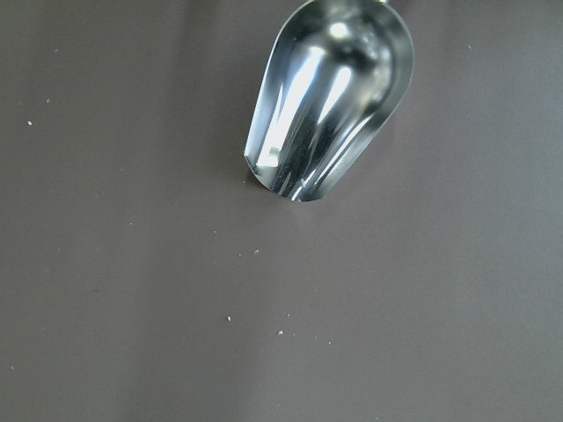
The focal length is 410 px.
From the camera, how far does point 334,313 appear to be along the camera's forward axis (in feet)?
1.000

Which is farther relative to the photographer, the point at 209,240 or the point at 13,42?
the point at 13,42

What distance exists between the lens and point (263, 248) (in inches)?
12.26

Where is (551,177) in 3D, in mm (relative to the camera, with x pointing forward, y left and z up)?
(302, -200, 24)

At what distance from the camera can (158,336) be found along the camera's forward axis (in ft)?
1.020

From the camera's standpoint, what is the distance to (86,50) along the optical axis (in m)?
0.332

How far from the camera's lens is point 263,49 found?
1.061ft

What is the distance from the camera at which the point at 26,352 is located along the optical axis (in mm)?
316

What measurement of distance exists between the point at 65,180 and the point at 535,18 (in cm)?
38.8

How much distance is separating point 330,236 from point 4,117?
0.923 feet

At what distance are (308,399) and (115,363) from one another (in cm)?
14.9

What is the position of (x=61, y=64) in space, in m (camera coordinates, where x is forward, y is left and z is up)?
(0.332, 0.181, 0.119)

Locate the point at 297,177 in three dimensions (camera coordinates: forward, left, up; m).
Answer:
(0.298, -0.011, 0.024)

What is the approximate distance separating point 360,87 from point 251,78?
0.088 m

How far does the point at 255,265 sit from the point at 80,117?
18.5 centimetres

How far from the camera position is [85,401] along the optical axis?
31.0 cm

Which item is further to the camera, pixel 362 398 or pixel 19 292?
pixel 19 292

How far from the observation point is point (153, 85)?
32.6 cm

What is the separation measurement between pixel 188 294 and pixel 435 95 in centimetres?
24.3

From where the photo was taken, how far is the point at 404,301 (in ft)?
0.992
